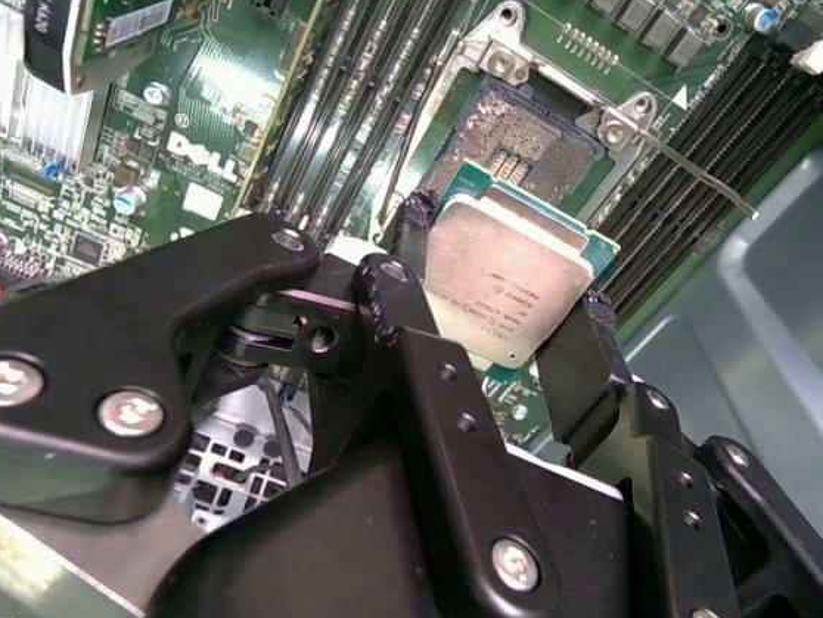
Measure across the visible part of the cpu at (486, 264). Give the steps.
Actual size: about 4.2 cm
Edge pixels: (430, 230), (568, 313)
Apparent size = sqrt((568 - 430)^2 + (313 - 230)^2) = 161 px
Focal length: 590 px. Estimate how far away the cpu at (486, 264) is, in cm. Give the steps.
Depth = focal length * actual size / apparent size = 590 * 4.2 / 161 = 15.4 cm
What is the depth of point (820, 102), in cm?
19.6
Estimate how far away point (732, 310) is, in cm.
21.7
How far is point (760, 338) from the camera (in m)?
0.199
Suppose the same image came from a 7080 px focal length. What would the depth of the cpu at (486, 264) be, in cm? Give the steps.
Depth = focal length * actual size / apparent size = 7080 * 4.2 / 161 = 184.7 cm
